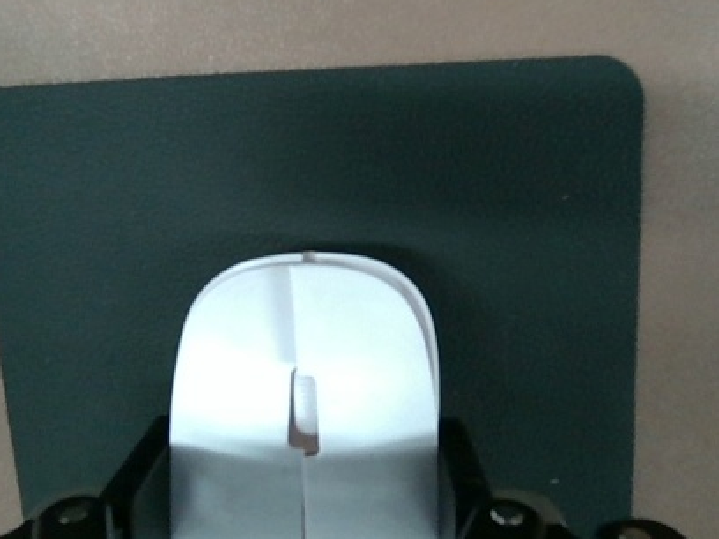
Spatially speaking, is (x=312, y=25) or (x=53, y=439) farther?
(x=53, y=439)

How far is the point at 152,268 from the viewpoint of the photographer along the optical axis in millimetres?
170

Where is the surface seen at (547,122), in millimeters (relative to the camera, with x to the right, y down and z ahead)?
(44, -35, 158)

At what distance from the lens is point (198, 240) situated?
168 mm

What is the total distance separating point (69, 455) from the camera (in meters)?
0.18

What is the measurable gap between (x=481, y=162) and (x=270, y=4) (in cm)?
6.2

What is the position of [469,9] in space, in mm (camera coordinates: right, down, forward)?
(25, -60, 153)

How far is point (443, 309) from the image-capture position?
0.556 ft

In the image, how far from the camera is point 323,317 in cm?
13.6

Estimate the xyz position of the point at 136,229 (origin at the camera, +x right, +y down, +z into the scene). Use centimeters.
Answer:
(-5.5, -1.0, 16.8)

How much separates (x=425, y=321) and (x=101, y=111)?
9.1 cm

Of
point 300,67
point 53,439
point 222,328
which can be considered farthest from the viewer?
point 53,439

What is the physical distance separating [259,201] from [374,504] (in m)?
0.07

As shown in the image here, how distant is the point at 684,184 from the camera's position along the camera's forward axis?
6.36 inches

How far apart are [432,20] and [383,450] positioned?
0.312 feet

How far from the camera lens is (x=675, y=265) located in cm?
16.7

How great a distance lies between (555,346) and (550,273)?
19 mm

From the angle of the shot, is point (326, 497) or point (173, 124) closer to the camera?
point (326, 497)

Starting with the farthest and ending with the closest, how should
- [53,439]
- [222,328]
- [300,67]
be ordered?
[53,439], [300,67], [222,328]

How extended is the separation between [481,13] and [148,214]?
93 millimetres

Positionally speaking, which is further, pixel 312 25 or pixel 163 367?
pixel 163 367

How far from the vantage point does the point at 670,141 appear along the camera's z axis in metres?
0.16

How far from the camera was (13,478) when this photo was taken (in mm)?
186
